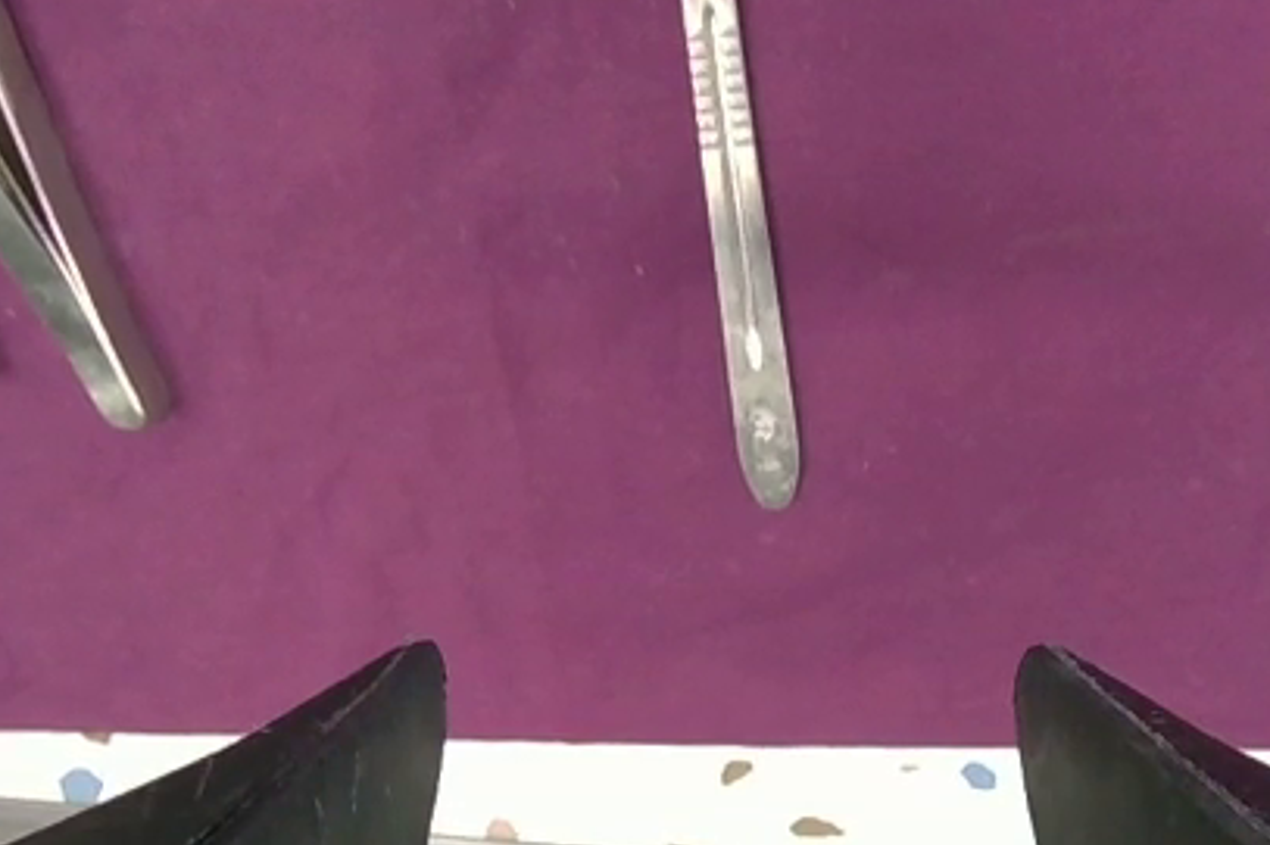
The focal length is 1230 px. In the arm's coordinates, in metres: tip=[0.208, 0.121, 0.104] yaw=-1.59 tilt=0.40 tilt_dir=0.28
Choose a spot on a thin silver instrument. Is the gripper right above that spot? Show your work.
Thin silver instrument: at (747, 272)
Going straight down, the gripper lands at: (795, 384)
Offset right in the picture ≈ -0.008 m
Offset up in the picture ≈ 0.022 m
Picture right, in the arm's axes = (cos(yaw), sin(yaw)) = (cos(-1.59), sin(-1.59)) = (-0.019, -1.000)
Picture up, in the arm's axes = (-sin(yaw), cos(yaw)) = (1.000, -0.019)
Move = offset right · picture right + offset up · picture up = -0.008 · (-0.019, -1.000) + 0.022 · (1.000, -0.019) = (0.022, 0.008) m
Target = tip + move = (0.208, 0.121) + (0.022, 0.008) = (0.230, 0.129) m
Length of the move = √(0.022² + 0.008²) = 0.023 m
Lined up (within 0.02 m)? 0.023 ≥ 0.02, so no
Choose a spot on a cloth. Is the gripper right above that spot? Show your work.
Cloth: at (1162, 63)
Going straight down, the gripper lands at: (795, 384)
Offset right in the picture ≈ 0.059 m
Offset up in the picture ≈ 0.059 m
Picture right, in the arm's axes = (cos(yaw), sin(yaw)) = (cos(-1.59), sin(-1.59)) = (-0.019, -1.000)
Picture up, in the arm's axes = (-sin(yaw), cos(yaw)) = (1.000, -0.019)
Move = offset right · picture right + offset up · picture up = 0.059 · (-0.019, -1.000) + 0.059 · (1.000, -0.019) = (0.058, -0.060) m
Target = tip + move = (0.208, 0.121) + (0.058, -0.060) = (0.266, 0.061) m
Length of the move = √(0.058² + (-0.060)²) = 0.083 m
Lined up (within 0.02 m)? 0.083 ≥ 0.02, so no
